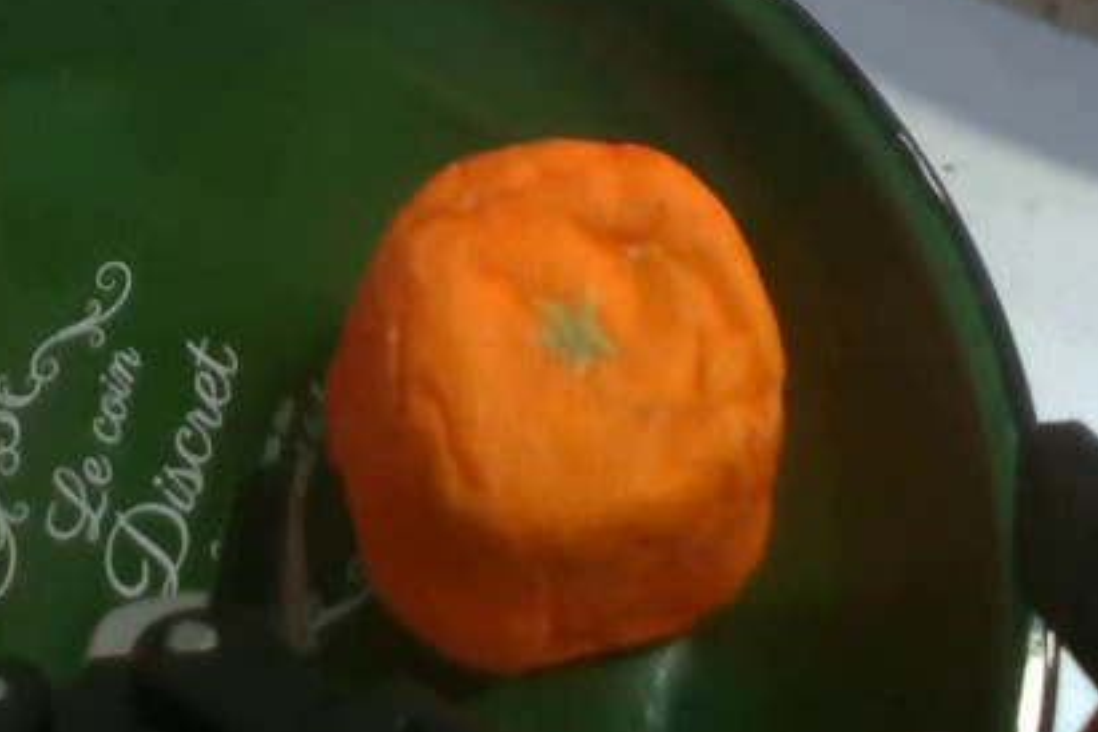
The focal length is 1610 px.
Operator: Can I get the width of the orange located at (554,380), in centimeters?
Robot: 6.0 centimeters
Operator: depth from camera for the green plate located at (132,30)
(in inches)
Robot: 10.1 inches
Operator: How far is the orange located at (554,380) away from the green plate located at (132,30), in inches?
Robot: 4.0 inches
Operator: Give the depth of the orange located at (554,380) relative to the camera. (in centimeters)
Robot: 19.0 centimeters
